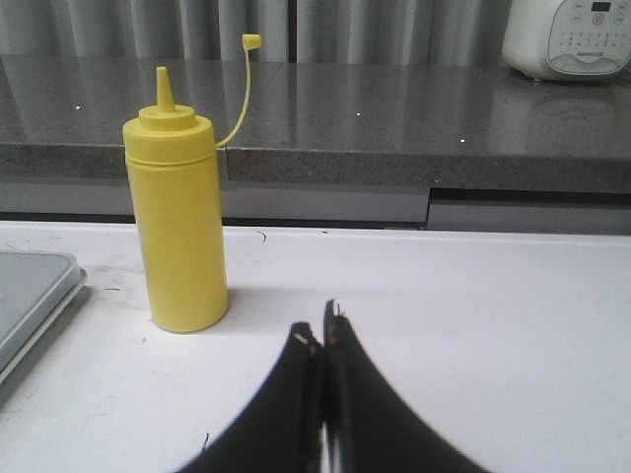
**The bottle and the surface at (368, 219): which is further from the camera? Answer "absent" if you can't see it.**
The surface at (368, 219).

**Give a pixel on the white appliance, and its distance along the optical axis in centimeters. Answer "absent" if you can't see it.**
(567, 34), 81.8 centimeters

